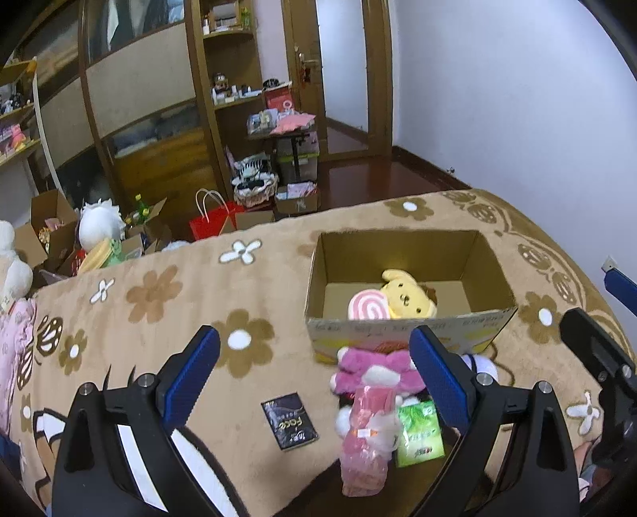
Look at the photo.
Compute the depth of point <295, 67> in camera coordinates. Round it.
144 cm
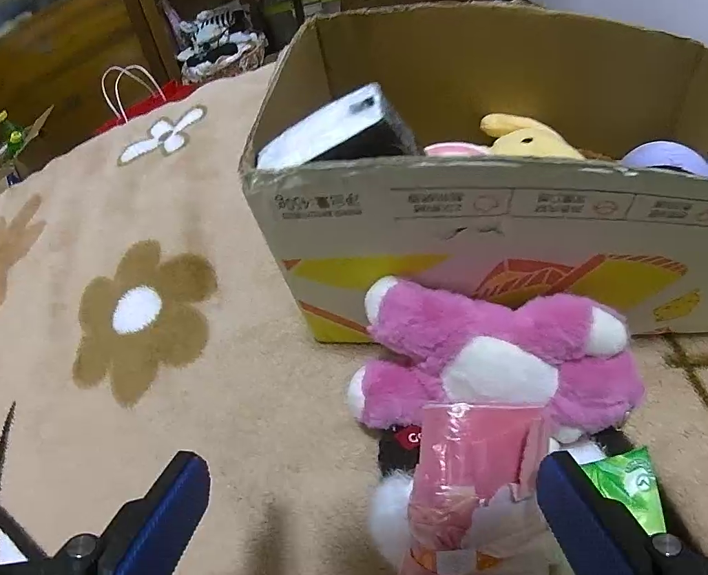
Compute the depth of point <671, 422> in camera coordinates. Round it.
16 cm
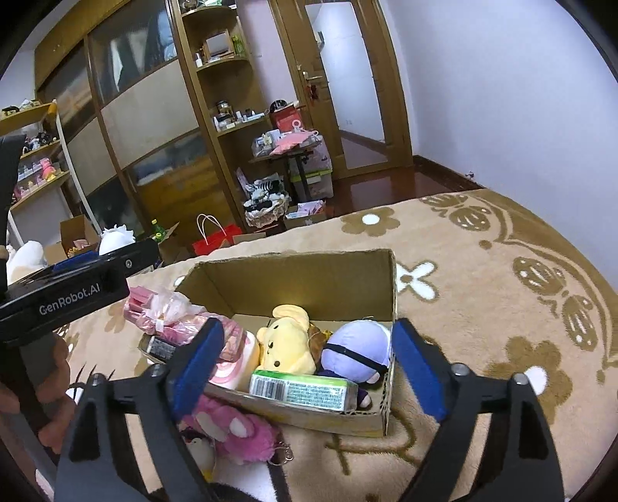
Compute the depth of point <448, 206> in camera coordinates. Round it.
44 cm
